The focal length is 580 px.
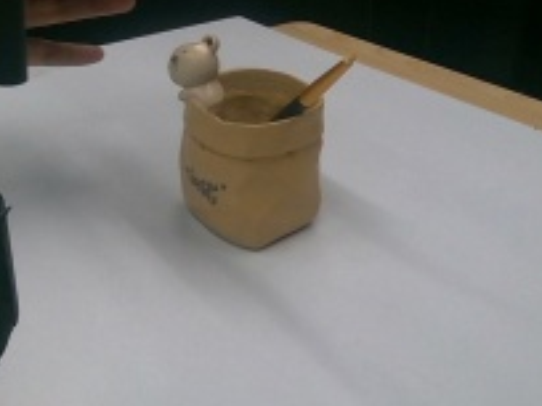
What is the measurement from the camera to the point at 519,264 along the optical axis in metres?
0.31

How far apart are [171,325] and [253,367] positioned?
0.05 metres

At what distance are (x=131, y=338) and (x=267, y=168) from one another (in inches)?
4.10

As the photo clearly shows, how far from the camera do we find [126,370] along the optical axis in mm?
248

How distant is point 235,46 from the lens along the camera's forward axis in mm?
613

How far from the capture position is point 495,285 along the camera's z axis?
11.74 inches

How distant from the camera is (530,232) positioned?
336mm

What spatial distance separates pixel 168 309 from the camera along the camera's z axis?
279 millimetres

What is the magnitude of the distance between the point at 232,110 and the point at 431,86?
0.949 feet

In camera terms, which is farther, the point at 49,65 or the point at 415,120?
the point at 415,120

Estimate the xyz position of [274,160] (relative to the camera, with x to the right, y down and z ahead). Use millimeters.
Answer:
(2, -22, 290)

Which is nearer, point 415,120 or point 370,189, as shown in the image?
point 370,189

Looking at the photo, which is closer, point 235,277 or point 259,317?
point 259,317

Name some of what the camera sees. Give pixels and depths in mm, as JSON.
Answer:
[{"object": "pot", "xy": [256, 173], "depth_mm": 291}]

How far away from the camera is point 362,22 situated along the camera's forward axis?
159.2 centimetres

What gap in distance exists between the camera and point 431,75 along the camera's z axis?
23.00 inches

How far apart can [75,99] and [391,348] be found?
35.7 cm

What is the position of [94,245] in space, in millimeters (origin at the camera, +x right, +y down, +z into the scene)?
(-99, 24, 319)
